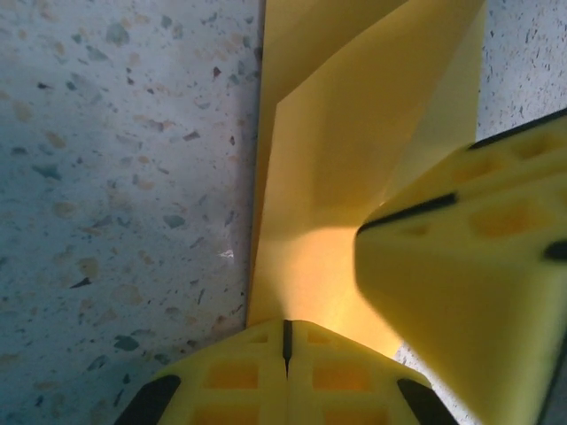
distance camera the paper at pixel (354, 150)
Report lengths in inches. The depth is 3.7 in.
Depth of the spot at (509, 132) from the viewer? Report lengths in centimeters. Depth: 8.2 cm.
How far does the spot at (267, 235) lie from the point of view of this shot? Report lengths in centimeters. Roughly 8.4 cm.
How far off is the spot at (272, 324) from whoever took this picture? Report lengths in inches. About 3.4 in from the camera.
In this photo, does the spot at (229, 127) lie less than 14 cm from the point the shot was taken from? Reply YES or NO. YES
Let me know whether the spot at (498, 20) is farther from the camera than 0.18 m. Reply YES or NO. NO
